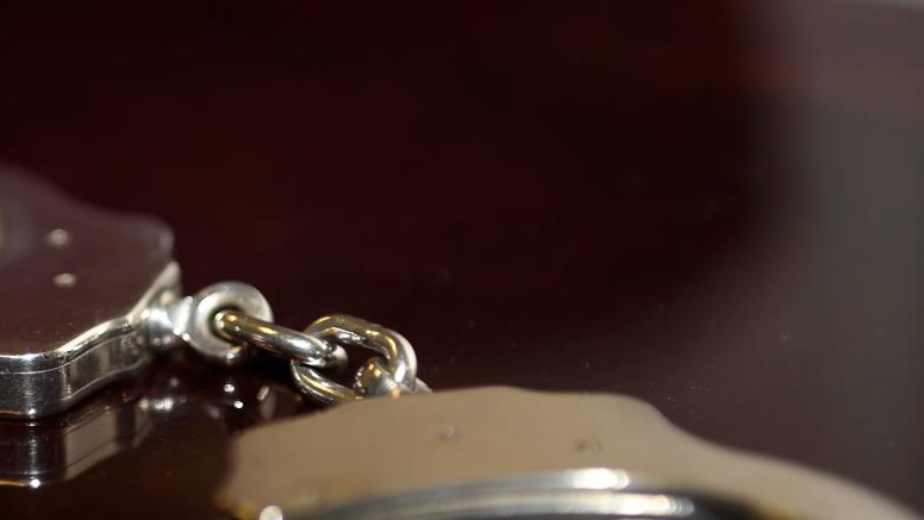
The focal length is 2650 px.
Operator: For this image, determine the depth of the handcuff chain.
Options: 25.7 in | 14.0 in
Robot: 14.0 in
